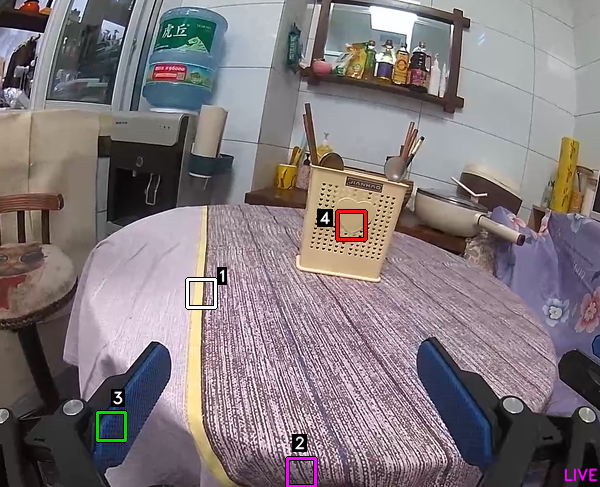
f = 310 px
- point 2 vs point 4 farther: point 4
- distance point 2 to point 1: 22.7 centimeters
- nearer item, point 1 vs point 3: point 3
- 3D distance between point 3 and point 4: 39.6 centimeters
